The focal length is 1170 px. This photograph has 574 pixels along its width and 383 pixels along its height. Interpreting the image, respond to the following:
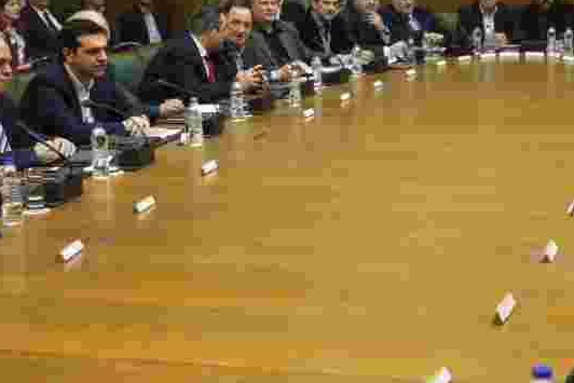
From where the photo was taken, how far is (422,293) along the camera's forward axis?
2.80m

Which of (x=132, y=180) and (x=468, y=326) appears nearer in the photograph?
(x=468, y=326)

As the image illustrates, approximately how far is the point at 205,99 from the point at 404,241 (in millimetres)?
3161

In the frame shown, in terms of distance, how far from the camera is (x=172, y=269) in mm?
3071

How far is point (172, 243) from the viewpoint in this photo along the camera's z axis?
132 inches

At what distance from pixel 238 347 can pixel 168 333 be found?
0.61 ft

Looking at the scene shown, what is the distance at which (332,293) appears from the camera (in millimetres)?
2828

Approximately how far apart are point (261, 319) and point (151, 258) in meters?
0.63

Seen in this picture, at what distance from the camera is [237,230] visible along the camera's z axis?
346 centimetres

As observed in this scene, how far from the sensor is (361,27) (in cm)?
910

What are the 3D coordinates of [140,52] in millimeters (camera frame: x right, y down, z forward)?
(-885, -846, 7187)

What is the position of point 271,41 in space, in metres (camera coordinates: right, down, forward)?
(-0.11, -1.02, 7.96)

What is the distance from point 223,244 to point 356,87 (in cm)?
378

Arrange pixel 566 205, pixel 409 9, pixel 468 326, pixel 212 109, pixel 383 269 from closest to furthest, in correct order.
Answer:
pixel 468 326, pixel 383 269, pixel 566 205, pixel 212 109, pixel 409 9

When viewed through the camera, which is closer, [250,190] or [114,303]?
[114,303]

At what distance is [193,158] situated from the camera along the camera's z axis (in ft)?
15.5

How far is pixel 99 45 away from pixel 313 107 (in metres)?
1.31

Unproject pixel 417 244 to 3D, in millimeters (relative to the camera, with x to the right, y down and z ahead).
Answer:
(362, 148, 3252)

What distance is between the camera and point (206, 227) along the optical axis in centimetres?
351

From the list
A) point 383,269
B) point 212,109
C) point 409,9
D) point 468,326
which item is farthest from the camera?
point 409,9

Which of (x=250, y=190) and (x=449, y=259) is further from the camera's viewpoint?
(x=250, y=190)

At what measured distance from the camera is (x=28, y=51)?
30.6ft

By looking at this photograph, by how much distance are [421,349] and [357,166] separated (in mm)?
2012
